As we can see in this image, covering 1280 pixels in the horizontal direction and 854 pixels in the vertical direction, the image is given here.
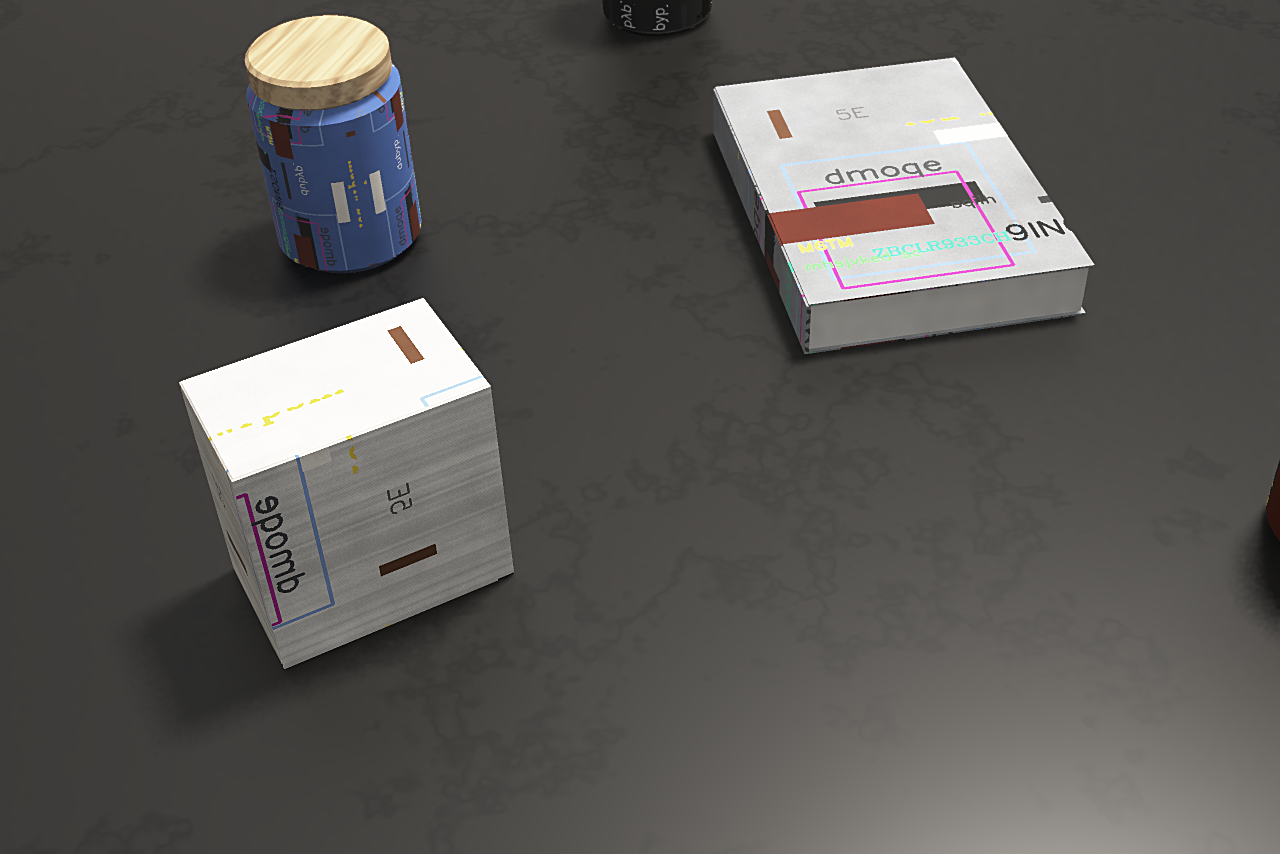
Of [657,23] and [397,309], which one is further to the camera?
[657,23]

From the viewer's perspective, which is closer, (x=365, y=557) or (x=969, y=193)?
(x=365, y=557)

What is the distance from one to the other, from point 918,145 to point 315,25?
30.0 centimetres

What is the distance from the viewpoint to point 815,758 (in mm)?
561

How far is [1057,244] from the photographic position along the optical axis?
2.417 feet

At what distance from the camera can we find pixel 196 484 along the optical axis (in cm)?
67.7

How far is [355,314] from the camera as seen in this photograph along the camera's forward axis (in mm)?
761

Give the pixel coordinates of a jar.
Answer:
(333, 143)

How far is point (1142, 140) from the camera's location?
33.55 inches

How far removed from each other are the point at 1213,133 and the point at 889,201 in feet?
0.695

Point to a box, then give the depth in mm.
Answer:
[354, 477], 560 mm

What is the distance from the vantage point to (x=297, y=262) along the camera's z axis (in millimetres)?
784

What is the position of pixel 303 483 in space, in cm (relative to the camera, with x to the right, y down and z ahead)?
(-11.6, 1.9, 55.0)

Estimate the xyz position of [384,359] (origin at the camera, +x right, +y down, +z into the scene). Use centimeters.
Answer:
(-9.2, -2.4, 57.9)

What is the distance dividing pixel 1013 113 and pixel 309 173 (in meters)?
0.386

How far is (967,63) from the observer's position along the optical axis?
0.919 metres

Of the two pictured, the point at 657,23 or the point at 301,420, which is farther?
the point at 657,23

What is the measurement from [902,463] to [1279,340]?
0.194 m

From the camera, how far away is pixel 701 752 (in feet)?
1.853
